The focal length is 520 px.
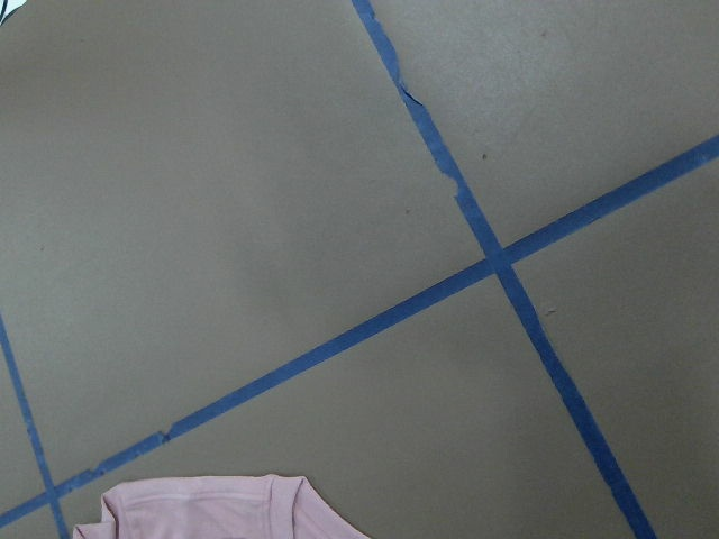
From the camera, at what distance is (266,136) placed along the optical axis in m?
0.360

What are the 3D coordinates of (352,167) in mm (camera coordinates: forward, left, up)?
(334, 6, 64)

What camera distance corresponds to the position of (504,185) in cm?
29.7

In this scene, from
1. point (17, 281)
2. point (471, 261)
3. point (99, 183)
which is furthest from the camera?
point (17, 281)

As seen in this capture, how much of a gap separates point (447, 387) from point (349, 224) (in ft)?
0.386

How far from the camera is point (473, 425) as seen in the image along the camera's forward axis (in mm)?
296

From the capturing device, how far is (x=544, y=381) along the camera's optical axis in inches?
11.15

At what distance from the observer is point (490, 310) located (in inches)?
11.65

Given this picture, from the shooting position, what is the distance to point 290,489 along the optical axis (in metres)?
0.335

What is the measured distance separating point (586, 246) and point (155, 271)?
0.969 ft

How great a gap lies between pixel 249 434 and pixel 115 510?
0.443 feet

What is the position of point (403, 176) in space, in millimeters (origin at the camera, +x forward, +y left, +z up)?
(321, -26, 56)

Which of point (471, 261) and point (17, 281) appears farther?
point (17, 281)

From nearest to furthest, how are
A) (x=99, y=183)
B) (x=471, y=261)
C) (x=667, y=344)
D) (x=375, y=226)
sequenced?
(x=667, y=344)
(x=471, y=261)
(x=375, y=226)
(x=99, y=183)

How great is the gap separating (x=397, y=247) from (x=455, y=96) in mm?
97

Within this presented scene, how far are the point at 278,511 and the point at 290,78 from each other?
0.289 meters

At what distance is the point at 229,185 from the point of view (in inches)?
14.49

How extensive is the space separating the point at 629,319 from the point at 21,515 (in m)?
0.480

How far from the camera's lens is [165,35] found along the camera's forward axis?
0.400 meters

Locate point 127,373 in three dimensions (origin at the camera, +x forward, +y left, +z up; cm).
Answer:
(39.2, 17.6, -8.0)

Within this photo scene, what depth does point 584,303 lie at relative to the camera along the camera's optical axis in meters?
0.278

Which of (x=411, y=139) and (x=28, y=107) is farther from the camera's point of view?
(x=28, y=107)
